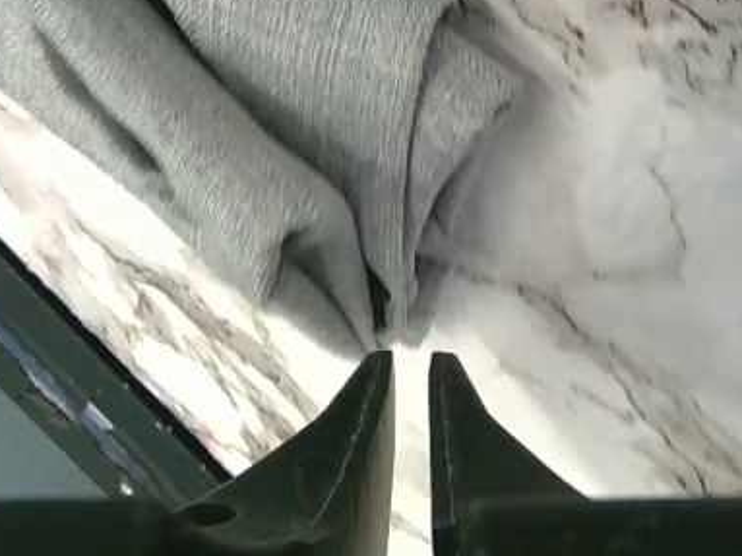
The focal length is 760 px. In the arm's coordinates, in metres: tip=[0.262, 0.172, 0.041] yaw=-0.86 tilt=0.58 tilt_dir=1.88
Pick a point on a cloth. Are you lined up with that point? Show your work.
Cloth: at (297, 119)
Going straight down, the gripper lands at: (482, 288)
Offset right in the picture ≈ -0.023 m
Offset up in the picture ≈ 0.046 m
Picture right, in the arm's axes = (cos(yaw), sin(yaw)) = (cos(-0.86), sin(-0.86)) = (0.652, -0.758)
Picture up, in the arm's axes = (-sin(yaw), cos(yaw)) = (0.758, 0.652)
Move = offset right × picture right + offset up × picture up = -0.023 × (0.652, -0.758) + 0.046 × (0.758, 0.652) = (0.020, 0.047) m
New position = tip + move = (0.262, 0.172) + (0.020, 0.047) = (0.282, 0.219) m
Distance to move = √(0.020² + 0.047²) = 0.051 m
Lined up (within 0.02 m)? 0.051 ≥ 0.02, so no
